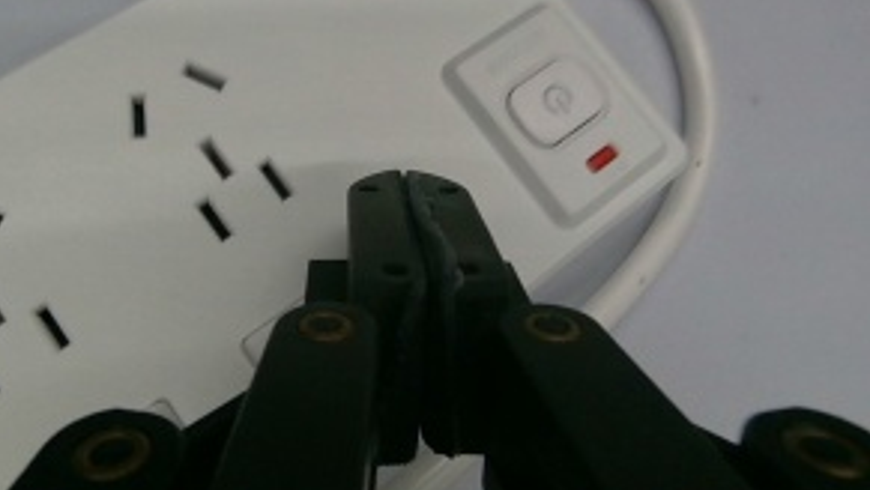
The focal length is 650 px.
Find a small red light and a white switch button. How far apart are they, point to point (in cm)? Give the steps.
Small red light: pixel (608, 153), depth ≈ 11.9 cm
White switch button: pixel (557, 97), depth ≈ 12.0 cm
Gap across the image ≈ 1.4 cm
Depth gap = 12.0 - 11.9 = 0.1 cm
Distance = √(gap across the image² + depth gap²) = √(1.4² + 0.1²) = 1.4 cm
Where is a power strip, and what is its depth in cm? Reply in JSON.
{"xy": [25, 276], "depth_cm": 10.5}
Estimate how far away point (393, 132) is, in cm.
11.8
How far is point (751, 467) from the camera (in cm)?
6.1
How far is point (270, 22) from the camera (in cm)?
12.0
